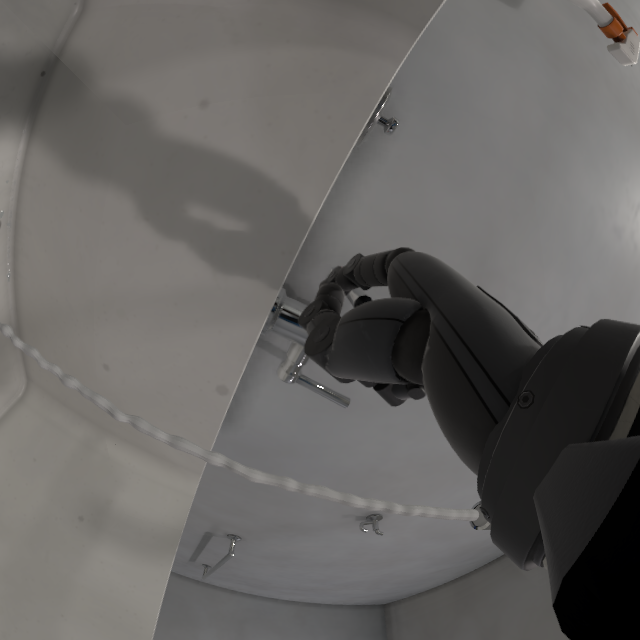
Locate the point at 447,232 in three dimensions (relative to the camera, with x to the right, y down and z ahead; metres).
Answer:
(0.157, -0.108, 0.320)

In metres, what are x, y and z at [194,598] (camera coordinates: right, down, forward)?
(-0.754, 1.672, 1.024)

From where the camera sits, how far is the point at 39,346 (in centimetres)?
23.6

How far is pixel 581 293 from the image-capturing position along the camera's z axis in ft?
1.14

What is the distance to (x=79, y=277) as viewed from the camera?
0.20 m

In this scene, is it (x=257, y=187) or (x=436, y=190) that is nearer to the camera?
(x=257, y=187)

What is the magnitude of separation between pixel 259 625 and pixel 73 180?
2188 mm

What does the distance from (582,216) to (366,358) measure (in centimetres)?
47.0

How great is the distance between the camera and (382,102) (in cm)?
18.1

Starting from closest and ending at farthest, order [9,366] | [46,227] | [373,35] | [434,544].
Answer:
[373,35] → [46,227] → [9,366] → [434,544]

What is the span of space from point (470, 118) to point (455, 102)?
0.03m

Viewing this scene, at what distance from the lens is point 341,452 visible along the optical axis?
1.597 ft

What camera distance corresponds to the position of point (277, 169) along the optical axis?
0.593 feet

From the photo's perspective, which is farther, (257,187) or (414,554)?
(414,554)

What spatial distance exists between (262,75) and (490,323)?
208 millimetres

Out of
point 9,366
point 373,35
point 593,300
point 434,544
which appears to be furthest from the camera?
point 434,544

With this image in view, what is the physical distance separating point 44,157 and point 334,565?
51.55 inches

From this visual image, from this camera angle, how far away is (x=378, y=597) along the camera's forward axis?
1217 mm

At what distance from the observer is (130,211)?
0.605ft

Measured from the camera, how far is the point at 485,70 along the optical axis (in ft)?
0.73

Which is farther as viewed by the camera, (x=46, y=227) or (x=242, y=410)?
(x=242, y=410)

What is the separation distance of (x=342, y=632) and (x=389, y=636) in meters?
0.38

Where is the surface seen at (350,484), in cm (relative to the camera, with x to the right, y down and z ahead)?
(6.4, 34.6, 53.6)
